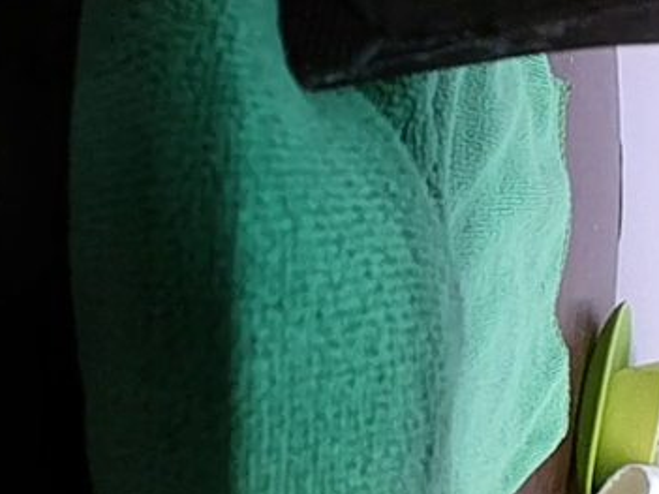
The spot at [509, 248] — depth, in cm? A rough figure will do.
16cm
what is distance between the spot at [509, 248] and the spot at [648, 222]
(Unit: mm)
403mm
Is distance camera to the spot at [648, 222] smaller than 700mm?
yep
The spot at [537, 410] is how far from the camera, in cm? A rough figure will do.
20cm
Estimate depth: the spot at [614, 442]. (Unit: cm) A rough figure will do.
39cm
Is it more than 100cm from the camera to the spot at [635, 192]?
nope
